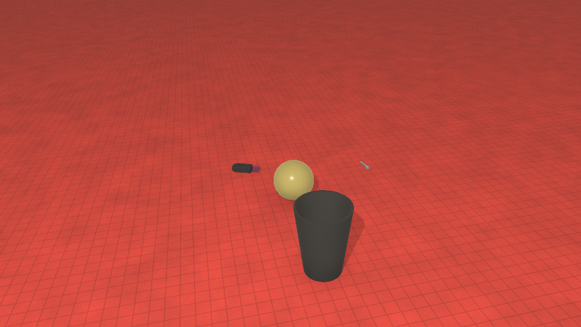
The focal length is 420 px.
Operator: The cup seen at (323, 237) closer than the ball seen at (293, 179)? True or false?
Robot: true
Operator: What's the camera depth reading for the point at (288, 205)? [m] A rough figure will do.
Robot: Looks like 0.69 m.
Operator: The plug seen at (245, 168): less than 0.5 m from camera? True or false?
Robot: false
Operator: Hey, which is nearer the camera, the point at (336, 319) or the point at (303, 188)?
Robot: The point at (336, 319) is in front.
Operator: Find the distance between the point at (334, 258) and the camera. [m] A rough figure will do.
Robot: 0.52 m.
